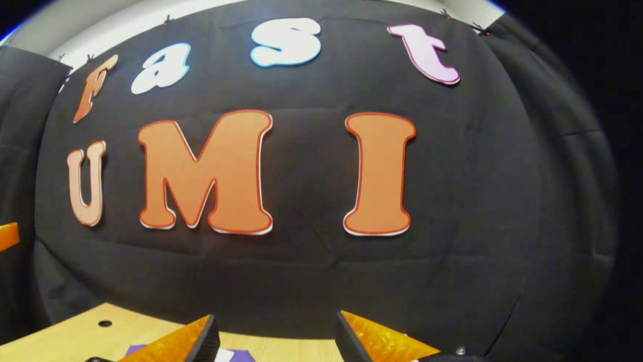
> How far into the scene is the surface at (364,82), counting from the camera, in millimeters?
The depth is 510 millimeters.
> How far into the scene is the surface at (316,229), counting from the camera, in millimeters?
The depth is 512 millimeters.
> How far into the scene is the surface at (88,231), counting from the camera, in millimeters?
The depth is 476 millimeters.
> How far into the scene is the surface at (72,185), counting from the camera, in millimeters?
The depth is 470 millimeters.
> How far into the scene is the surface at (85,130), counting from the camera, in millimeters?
The depth is 486 millimeters.
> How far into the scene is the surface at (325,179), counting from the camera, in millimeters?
The depth is 505 millimeters.
